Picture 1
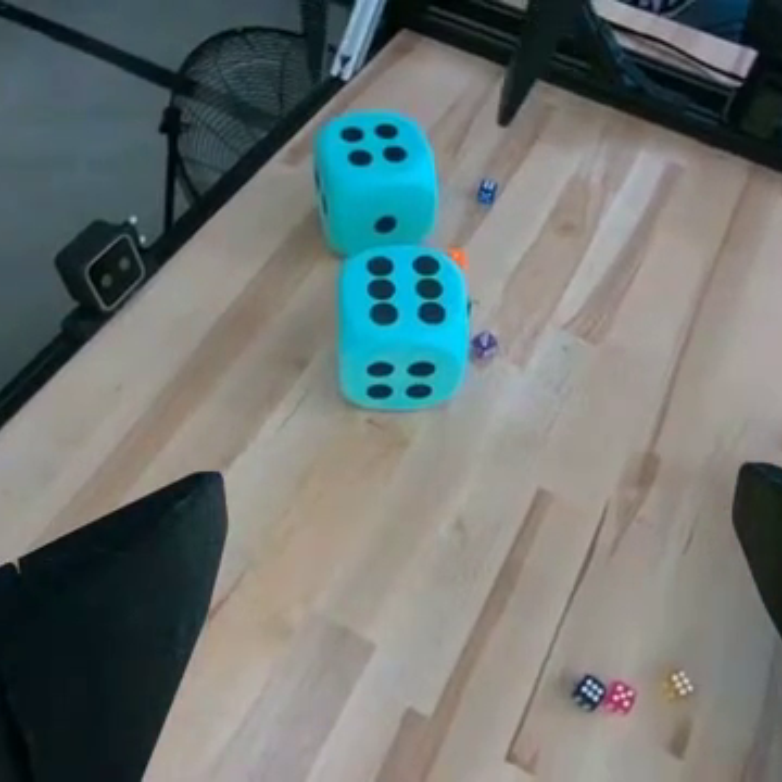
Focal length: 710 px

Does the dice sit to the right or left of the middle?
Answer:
right
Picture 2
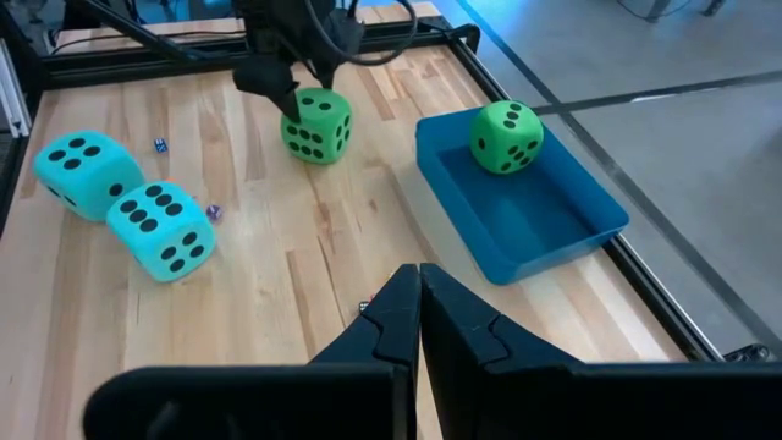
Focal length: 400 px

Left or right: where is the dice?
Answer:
left
